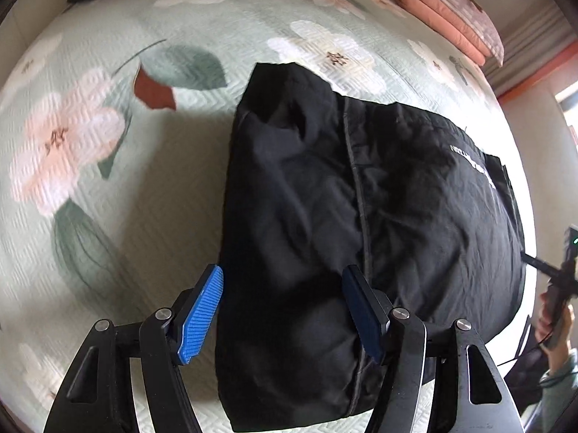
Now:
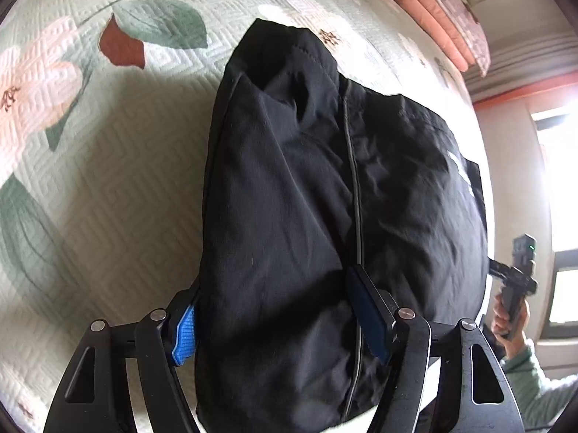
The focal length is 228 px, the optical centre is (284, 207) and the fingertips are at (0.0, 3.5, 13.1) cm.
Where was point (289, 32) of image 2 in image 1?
[280, 69]
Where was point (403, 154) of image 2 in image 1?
[403, 154]
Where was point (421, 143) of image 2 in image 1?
[418, 142]
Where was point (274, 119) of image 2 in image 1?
[277, 144]
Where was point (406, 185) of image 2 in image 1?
[404, 180]
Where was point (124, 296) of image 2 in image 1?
[167, 294]
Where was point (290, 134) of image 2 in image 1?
[294, 153]
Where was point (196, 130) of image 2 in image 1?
[224, 157]
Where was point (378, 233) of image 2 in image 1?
[381, 221]
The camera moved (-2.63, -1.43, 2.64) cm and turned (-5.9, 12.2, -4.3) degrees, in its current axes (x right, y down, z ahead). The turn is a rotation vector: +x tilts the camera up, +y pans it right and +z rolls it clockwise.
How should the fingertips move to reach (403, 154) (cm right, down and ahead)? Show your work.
Match in image 1: (403, 154)
Lens distortion: large, but it mostly cancels out here
With the camera's turn undone = (403, 154) rotated by (5.9, -12.2, 4.3) degrees = (353, 141)
Shift in x = 353 - 403 = -50 px
Pixels from centre = 353 - 284 = 69 px
Depth = (focal length * move right - pixels from centre * move ahead) / shift = (228 * (-2.63) - 69 * 2.64) / (-50) = (-599.64 - 182.16) / (-50) = -781.8 / (-50) = 15.6 cm
Right of the camera ≈ 9.2 cm
Down from the camera ≈ -4.2 cm
Offset = (right, down, depth) - fingertips = (9.2, -4.2, 15.6) - (0.0, 3.5, 13.1) = (9.2, -7.7, 2.5) cm
Is that point where the fingertips would close? no
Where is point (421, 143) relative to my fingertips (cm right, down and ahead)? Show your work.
Match in image 1: (418, 142)
Lens distortion: large, but it mostly cancels out here
With the camera's turn undone = (418, 142) rotated by (5.9, -12.2, 4.3) degrees = (367, 131)
Shift in x = 367 - 421 = -54 px
Pixels from centre = 367 - 284 = 83 px
Depth = (focal length * move right - pixels from centre * move ahead) / shift = (228 * (-2.63) - 83 * 2.64) / (-54) = (-599.64 - 219.12) / (-54) = -818.76 / (-54) = 15.2 cm
Right of the camera ≈ 10.9 cm
Down from the camera ≈ -5.2 cm
Offset = (right, down, depth) - fingertips = (10.9, -5.2, 15.2) - (0.0, 3.5, 13.1) = (10.9, -8.7, 2.1) cm
Is that point where the fingertips would close? no
